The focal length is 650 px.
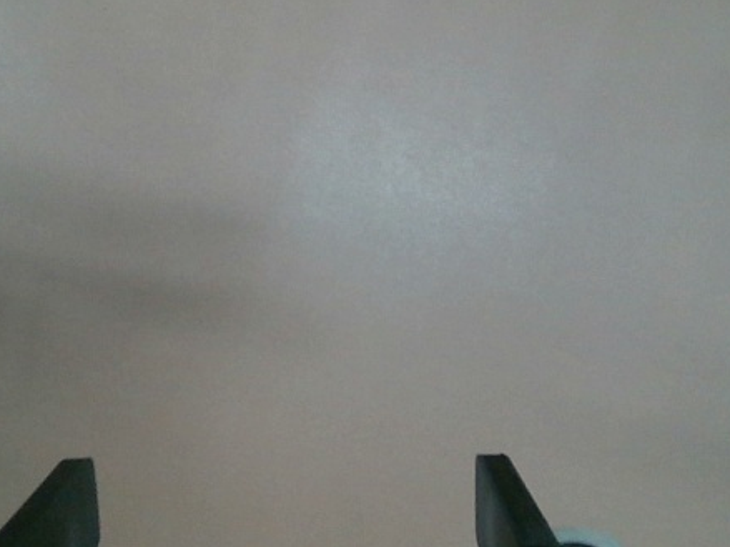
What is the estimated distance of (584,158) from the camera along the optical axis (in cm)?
57.2

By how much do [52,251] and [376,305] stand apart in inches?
10.83

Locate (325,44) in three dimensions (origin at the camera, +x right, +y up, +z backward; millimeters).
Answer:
(-33, 192, -525)

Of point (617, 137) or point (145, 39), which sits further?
point (617, 137)

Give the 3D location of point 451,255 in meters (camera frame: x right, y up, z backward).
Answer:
(0.075, 0.017, -0.566)

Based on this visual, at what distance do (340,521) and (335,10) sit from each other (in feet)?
1.45

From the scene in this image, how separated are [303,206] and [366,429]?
0.20m

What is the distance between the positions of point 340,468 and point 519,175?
0.30m

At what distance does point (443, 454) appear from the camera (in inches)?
23.21

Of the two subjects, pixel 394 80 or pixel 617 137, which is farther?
pixel 617 137

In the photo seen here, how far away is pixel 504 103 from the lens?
554mm

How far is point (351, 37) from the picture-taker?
1.732 feet

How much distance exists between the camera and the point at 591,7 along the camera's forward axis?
21.81 inches

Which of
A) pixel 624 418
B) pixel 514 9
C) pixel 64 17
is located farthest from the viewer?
pixel 624 418

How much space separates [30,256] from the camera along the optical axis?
51.4 centimetres

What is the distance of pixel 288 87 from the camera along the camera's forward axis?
1.725 ft

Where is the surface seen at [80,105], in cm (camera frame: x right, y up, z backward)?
(-23.2, 13.7, -50.3)

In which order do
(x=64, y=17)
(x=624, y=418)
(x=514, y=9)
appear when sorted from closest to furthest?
(x=64, y=17) < (x=514, y=9) < (x=624, y=418)

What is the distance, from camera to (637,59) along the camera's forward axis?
56.6cm

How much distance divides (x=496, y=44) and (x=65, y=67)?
1.180 ft

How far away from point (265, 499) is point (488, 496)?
1.539 ft

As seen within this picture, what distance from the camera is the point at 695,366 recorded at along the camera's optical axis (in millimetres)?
613

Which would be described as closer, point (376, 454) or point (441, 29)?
point (441, 29)
